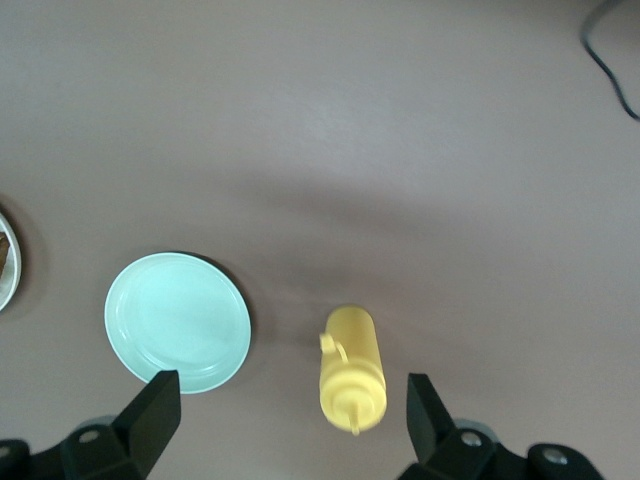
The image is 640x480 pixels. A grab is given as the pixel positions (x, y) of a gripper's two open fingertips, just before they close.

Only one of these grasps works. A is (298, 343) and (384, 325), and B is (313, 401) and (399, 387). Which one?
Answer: B

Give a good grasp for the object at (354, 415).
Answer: [[313, 364], [389, 411]]

